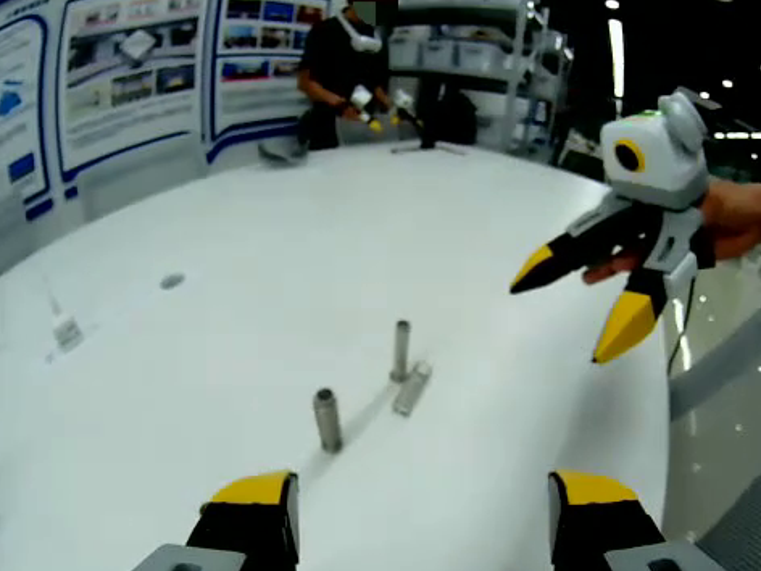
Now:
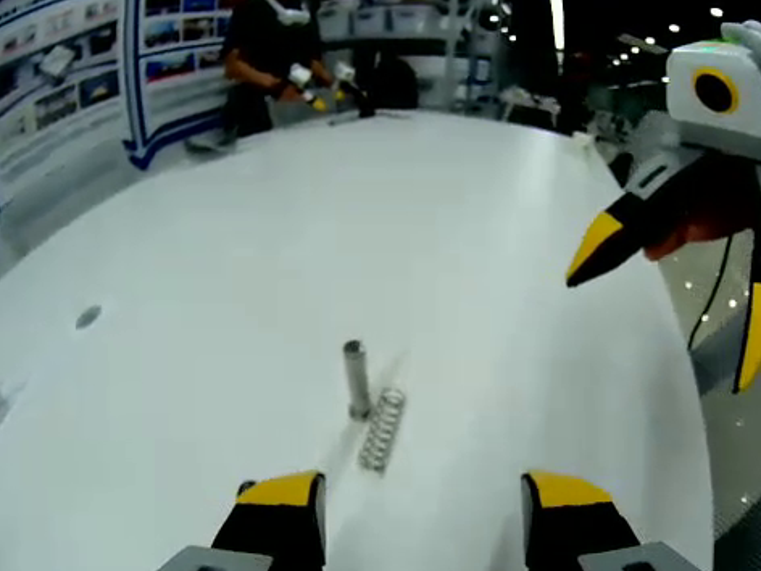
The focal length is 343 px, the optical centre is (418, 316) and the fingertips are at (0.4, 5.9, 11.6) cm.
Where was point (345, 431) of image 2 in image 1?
[384, 389]
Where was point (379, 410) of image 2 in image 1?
[410, 378]
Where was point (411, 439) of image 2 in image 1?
[433, 401]
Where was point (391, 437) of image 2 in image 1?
[416, 397]
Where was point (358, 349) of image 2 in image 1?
[407, 327]
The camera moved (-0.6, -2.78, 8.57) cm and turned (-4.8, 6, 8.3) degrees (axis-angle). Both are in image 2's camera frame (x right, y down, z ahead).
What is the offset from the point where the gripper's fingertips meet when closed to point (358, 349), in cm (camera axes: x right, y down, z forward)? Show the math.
Match in image 1: (407, 327)
Lens distortion: small
With the camera's turn undone = (407, 327) rotated by (4.8, -6, -8.3) degrees = (371, 302)
Parallax in y = 302 − 349 = -47 px
Pixels from centre = 302 − 316 = -14 px
Depth = (focal length × move down − pixels from centre × move ahead) / parallax = (343 × (-2.78) − (-14) × 8.57) / (-47) = (-953.54 − (-119.98)) / (-47) = -833.56 / (-47) = 17.7 cm
Right of the camera = (x − centre x) × depth / focal length = (358 − 418) × 17.7 / 343 = -3.1 cm
Down from the camera = (y − centre y) × depth / focal length = (349 − 316) × 17.7 / 343 = 1.7 cm
From the fingertips = (right, down, depth) − fingertips = (-3.1, 1.7, 17.7) − (0.4, 5.9, 11.6) = (-3.5, -4.2, 6.1) cm
Between the fingers? no
